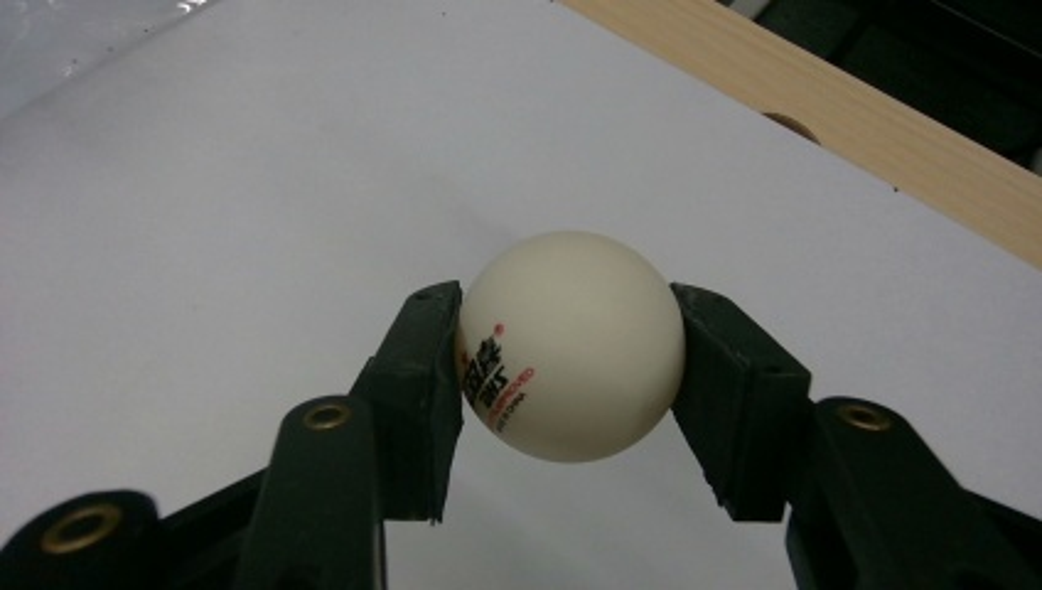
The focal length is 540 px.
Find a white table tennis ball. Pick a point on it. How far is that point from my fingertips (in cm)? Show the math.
Where the fingertips would meet: at (562, 325), depth ~ 11.2 cm
White table tennis ball: at (568, 340), depth ~ 7.7 cm
Forward = object depth - fingertip depth = 7.7 - 11.2 = -3.5 cm
Right of the fingertips ~ -0.2 cm
Down from the fingertips ~ 0.0 cm
Total distance = sqrt(forward**2 + right**2 + down**2) = sqrt((-3.5)**2 + (-0.2)**2 + 0.0**2) = 3.5 cm
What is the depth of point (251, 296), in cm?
20.1
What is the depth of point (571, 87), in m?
0.26
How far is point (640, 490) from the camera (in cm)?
18.5
